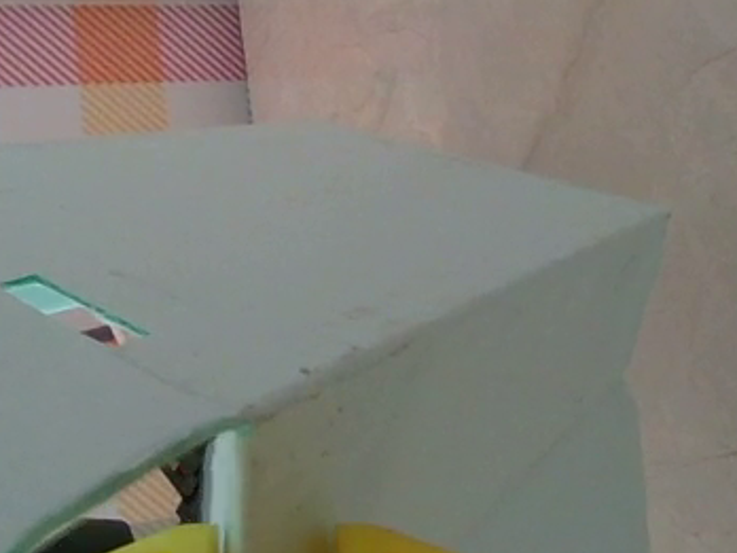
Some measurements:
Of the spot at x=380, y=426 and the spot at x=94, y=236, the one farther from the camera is the spot at x=94, y=236.
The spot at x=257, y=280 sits eleven centimetres from the camera.
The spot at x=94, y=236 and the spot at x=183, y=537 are five centimetres apart.
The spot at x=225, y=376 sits eight centimetres from the camera.
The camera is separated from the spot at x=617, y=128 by thirty-three centimetres.
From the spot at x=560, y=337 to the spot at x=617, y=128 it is twenty centimetres.
